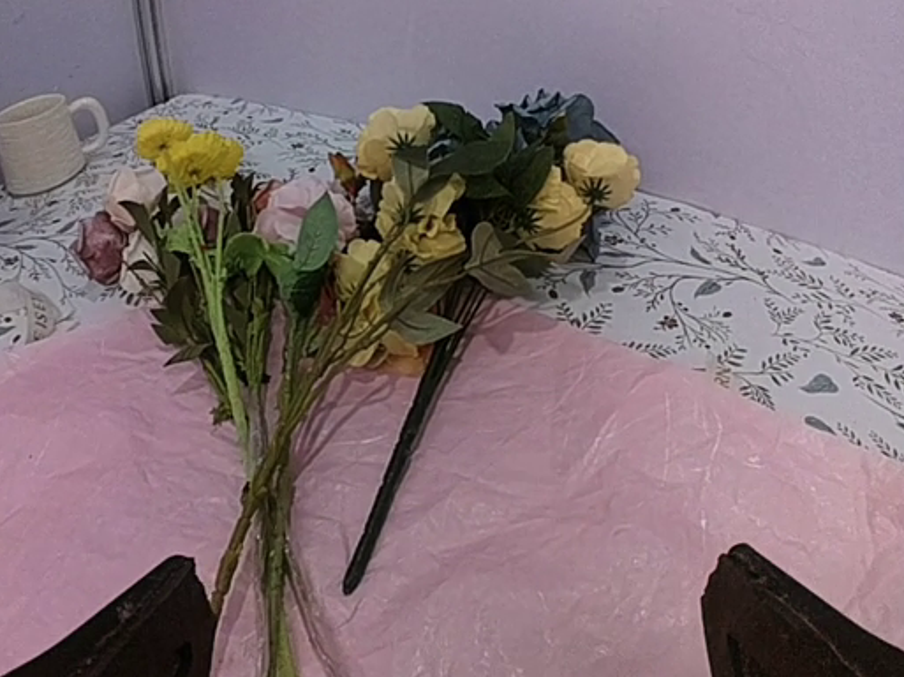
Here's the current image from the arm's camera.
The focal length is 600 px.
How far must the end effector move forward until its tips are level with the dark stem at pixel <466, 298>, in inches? 11.0
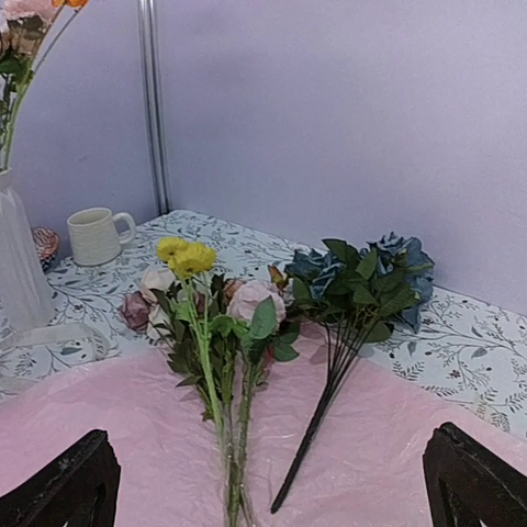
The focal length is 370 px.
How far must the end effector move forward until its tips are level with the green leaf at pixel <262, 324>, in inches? 11.4
